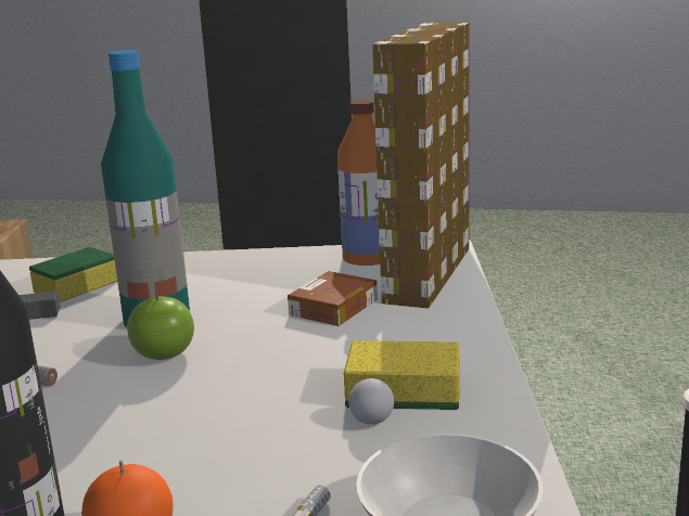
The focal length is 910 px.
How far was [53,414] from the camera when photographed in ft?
2.752

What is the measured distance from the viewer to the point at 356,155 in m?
1.121

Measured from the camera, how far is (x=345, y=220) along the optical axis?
1.161m

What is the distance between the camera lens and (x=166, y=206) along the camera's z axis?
970 millimetres

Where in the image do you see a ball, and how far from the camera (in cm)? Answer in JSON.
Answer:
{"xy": [371, 401], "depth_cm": 77.4}

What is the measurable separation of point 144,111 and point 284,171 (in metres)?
1.484

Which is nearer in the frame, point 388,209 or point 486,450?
point 486,450

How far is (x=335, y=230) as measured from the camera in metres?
2.492

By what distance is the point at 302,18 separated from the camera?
2298 millimetres

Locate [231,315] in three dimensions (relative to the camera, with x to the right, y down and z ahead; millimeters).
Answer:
(-129, 66, 1035)

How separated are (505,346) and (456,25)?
1.303 ft

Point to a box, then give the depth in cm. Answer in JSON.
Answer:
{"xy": [332, 298], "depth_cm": 100.3}

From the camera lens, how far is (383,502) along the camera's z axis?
2.172 feet

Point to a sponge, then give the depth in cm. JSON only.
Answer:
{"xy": [74, 273], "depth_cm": 110.5}

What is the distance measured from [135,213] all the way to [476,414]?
416mm

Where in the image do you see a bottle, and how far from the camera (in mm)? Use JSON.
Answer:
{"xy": [141, 196], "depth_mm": 951}

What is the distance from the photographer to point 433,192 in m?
1.007

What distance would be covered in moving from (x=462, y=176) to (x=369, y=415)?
0.451 meters

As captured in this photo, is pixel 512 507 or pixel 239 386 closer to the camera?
pixel 512 507

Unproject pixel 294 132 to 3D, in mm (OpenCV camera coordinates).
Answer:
(-132, -332, 2399)

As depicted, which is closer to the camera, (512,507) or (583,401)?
(512,507)
